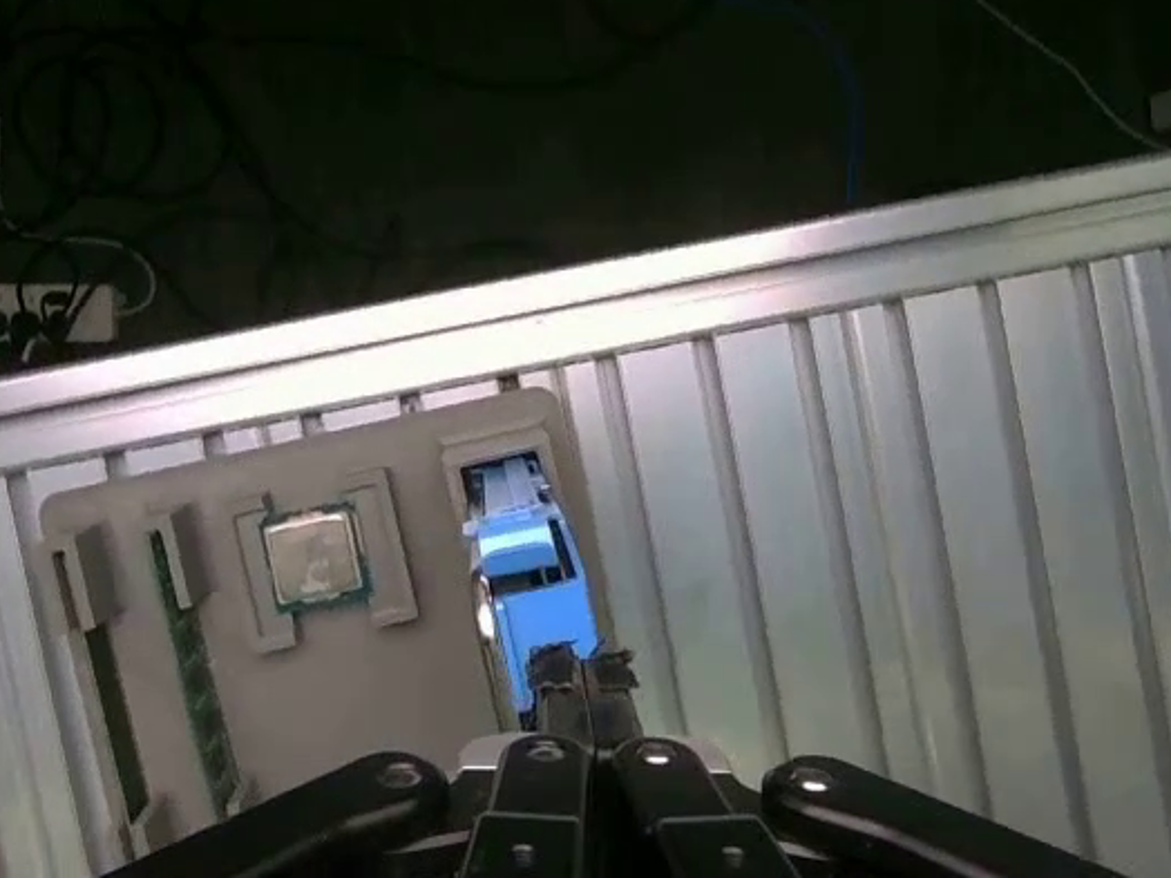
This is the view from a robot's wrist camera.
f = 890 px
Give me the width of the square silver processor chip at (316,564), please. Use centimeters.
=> 3.3 cm
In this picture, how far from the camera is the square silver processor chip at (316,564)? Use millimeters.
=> 329 mm
